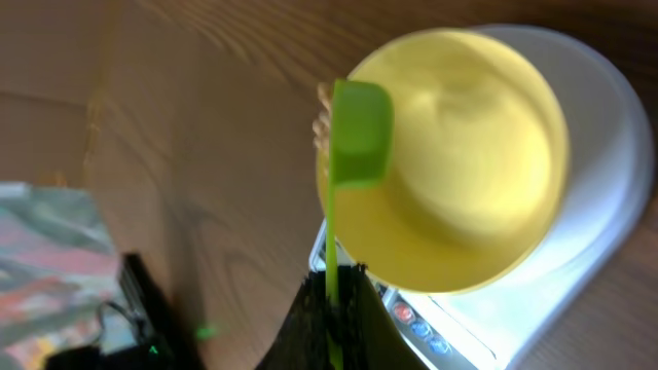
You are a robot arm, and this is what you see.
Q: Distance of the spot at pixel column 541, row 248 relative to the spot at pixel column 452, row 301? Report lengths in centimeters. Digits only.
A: 6.4
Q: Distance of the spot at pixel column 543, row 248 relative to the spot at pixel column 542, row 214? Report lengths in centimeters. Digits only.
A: 3.0
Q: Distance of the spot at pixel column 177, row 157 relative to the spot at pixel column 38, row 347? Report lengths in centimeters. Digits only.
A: 92.4
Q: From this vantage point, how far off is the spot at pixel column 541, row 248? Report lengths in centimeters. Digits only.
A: 15.7
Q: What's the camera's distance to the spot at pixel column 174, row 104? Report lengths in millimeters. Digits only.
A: 494
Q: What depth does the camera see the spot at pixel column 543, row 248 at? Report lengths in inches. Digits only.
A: 6.2
